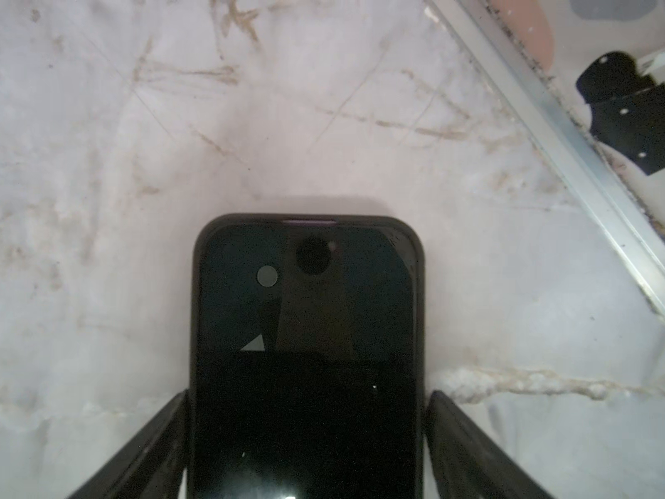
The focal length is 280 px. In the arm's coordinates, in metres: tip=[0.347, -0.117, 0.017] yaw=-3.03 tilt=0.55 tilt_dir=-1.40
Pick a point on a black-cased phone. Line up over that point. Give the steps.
Black-cased phone: pixel (306, 302)
Spot straight below the gripper: (307, 406)
Error right in the picture ~ 0.000 m
Error up in the picture ~ 0.033 m
Picture right, in the arm's axes = (cos(yaw), sin(yaw)) = (cos(-3.03), sin(-3.03)) = (-0.994, -0.111)
Picture up, in the arm's axes = (-sin(yaw), cos(yaw)) = (0.111, -0.994)
Move = error right * picture right + error up * picture up = 0.000 * (-0.994, -0.111) + 0.033 * (0.111, -0.994) = (0.004, -0.033) m
Goal = tip + move = (0.347, -0.117) + (0.004, -0.033) = (0.351, -0.150) m
Length of the move = sqrt(0.004**2 + (-0.033)**2) = 0.033 m
Lined up to begin with (within 0.02 m)? 0.033 >= 0.02, so no
